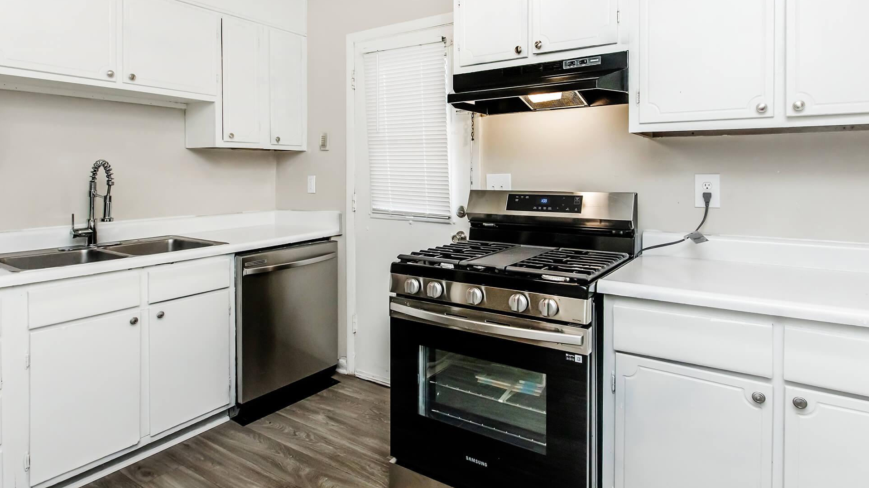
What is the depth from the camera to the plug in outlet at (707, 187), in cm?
210.7
